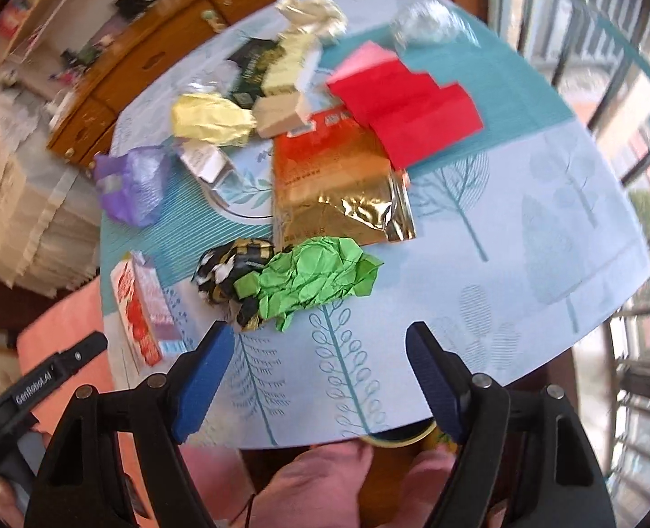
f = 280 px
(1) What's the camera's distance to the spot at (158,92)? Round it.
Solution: 40 cm
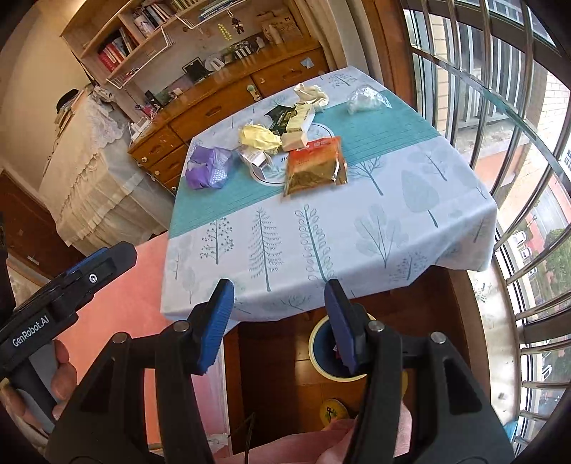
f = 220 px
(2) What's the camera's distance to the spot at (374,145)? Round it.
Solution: 39 cm
